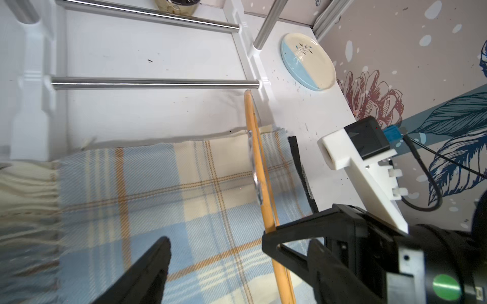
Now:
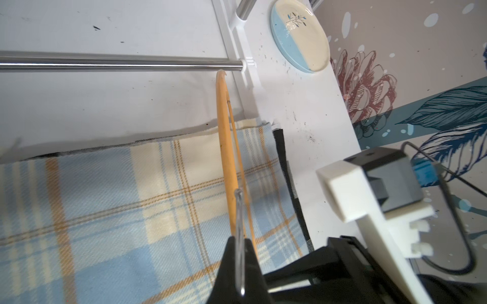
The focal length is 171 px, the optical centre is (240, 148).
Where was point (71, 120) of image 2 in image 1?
[130, 125]
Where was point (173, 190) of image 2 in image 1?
[204, 179]
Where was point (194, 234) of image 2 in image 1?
[222, 219]
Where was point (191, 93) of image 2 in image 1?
[218, 107]
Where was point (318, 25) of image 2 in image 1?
[323, 52]
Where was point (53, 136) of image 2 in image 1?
[118, 136]
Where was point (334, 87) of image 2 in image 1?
[342, 103]
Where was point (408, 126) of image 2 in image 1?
[420, 135]
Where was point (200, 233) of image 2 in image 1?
[227, 218]
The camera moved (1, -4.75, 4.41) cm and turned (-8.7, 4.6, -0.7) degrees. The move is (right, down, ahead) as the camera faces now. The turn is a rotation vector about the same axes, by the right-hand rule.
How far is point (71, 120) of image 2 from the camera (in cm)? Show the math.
Match in image 1: (130, 125)
Lens distortion: small
Corrected for the turn = (130, 125) rotated by (8.7, -4.6, 0.7) degrees = (106, 94)
Disparity in x = 106 − 71 = 35 px
Pixels from centre = 106 − 240 = -134 px
Depth = (focal length × move right − pixels from centre × move ahead) ÷ disparity = (171 × 1 − (-134) × 4.41) ÷ 35 = (171 − (-590.94)) ÷ 35 = 761.94 ÷ 35 = 21.8 cm
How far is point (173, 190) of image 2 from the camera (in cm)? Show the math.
Match in image 1: (204, 179)
Lens distortion: small
Corrected for the turn = (204, 179) rotated by (8.7, -4.6, 0.7) degrees = (190, 153)
Disparity in y = 153 − 190 = -37 px
Pixels from centre = 153 − 148 = 5 px
Depth = (focal length × move down − pixels from centre × move ahead) ÷ disparity = (171 × (-4.75) − 5 × 4.41) ÷ (-37) = (-812.25 − 22.05) ÷ (-37) = -834.3 ÷ (-37) = 22.5 cm
